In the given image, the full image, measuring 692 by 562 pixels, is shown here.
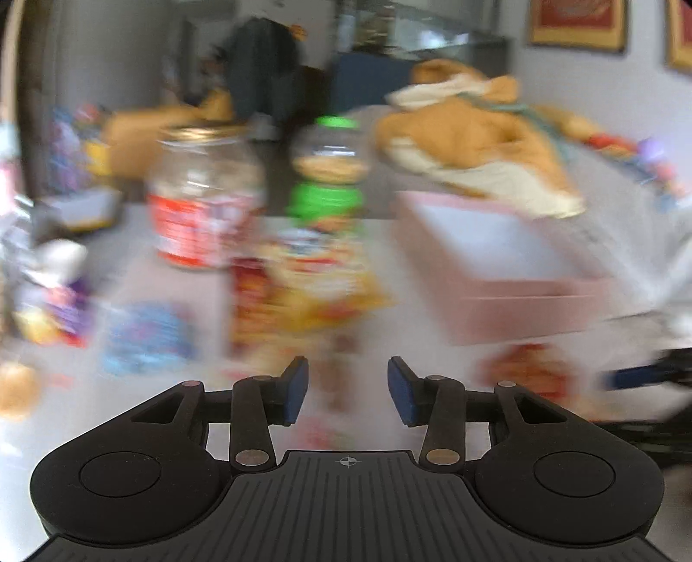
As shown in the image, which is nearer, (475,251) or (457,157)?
(475,251)

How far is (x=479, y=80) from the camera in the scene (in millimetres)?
1075

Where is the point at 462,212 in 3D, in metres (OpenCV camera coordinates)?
(0.157, -0.100, 0.416)

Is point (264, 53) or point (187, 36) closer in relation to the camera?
point (264, 53)

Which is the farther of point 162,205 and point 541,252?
point 541,252

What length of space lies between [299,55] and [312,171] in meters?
1.29

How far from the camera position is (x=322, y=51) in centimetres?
345.3

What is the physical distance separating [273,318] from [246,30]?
1294mm

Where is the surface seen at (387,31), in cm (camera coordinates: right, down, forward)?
(20.5, -129.7, 126.8)

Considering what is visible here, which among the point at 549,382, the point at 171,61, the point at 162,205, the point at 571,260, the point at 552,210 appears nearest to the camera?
the point at 549,382

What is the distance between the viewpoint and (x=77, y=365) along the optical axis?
7.31 inches

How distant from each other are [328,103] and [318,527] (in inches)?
64.48

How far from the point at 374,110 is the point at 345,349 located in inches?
53.17

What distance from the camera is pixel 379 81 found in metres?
1.34

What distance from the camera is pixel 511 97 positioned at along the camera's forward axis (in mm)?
1024

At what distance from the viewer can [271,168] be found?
8.248ft

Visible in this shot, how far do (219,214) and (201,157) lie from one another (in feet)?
0.19

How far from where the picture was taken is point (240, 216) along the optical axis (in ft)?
1.00

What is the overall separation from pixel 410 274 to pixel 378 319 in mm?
79

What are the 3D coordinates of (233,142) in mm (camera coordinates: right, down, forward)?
(-112, -142, 284)

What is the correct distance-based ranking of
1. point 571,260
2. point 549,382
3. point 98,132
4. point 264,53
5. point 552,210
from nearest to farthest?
point 549,382 < point 571,260 < point 552,210 < point 264,53 < point 98,132

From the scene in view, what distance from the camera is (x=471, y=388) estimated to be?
230mm

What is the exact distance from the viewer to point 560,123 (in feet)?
3.02
